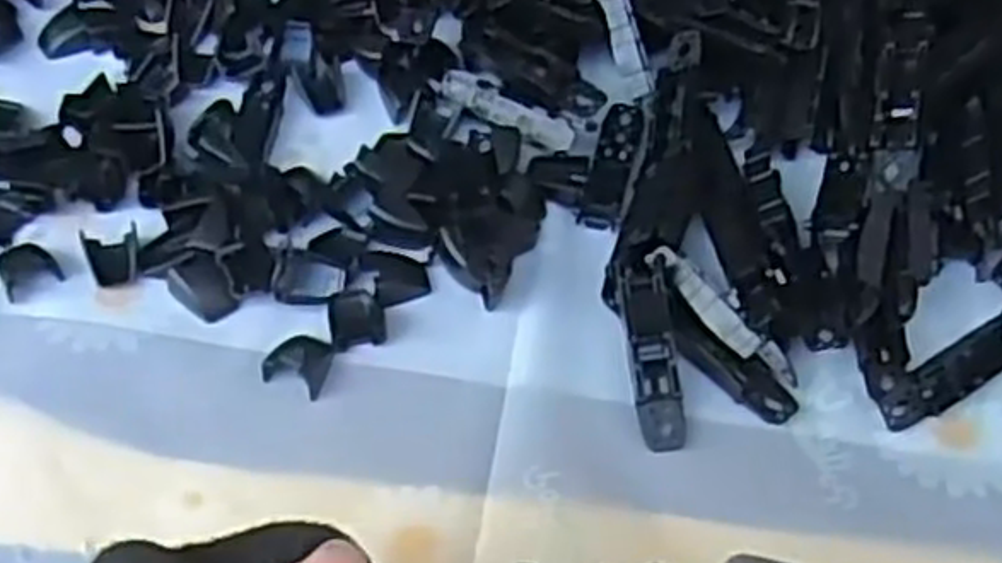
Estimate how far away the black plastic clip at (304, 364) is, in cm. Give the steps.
Endpoints: (265, 358), (325, 381)
True size ≈ 2.1 cm
Size in pixels = √((325 - 265)² + (381 - 358)²) = 64 px
Focal length ≈ 1180 px
Depth = focal length × true size / size in pixels = 1180 × 2.1 / 64 = 38.7 cm
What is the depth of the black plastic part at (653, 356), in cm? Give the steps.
Endpoints: (639, 261), (664, 451)
True size ≈ 6.4 cm
Size in pixels = √((664 - 639)² + (451 - 261)²) = 192 px
Depth = focal length × true size / size in pixels = 1180 × 6.4 / 192 = 39.3 cm
